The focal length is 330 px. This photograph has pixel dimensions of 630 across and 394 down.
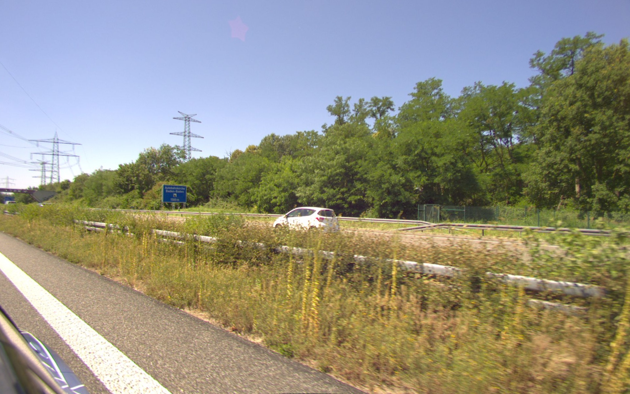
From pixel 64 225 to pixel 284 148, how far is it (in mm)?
64472

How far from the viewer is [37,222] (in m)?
14.4

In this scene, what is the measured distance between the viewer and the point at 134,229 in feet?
28.1

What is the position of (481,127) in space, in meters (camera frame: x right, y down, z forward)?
(22.00, -8.51, 42.07)

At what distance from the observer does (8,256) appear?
8.95 m

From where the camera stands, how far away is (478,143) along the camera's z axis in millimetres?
50794

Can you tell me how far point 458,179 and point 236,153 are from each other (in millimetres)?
50399

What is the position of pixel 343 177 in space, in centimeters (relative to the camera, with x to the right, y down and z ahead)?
(380, -201, 3718)

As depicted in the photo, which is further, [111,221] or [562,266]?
[111,221]

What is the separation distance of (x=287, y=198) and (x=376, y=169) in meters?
12.4

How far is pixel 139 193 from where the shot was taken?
2530 inches

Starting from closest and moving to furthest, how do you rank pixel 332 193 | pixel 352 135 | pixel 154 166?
pixel 332 193 → pixel 352 135 → pixel 154 166

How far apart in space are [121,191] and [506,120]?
244 feet

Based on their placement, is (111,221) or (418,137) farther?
(418,137)

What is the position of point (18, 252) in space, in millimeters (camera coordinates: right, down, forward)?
(-8695, 1633, 9756)

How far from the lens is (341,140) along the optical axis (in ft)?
135

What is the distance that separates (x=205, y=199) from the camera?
65962 millimetres

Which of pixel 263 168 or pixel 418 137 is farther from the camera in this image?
pixel 263 168

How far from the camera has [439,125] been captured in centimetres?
3381

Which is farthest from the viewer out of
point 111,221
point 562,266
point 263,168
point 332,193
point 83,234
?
point 263,168

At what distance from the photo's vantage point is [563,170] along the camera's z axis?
84.8 ft

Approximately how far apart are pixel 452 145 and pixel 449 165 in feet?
6.92

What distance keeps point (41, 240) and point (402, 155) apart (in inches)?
1246
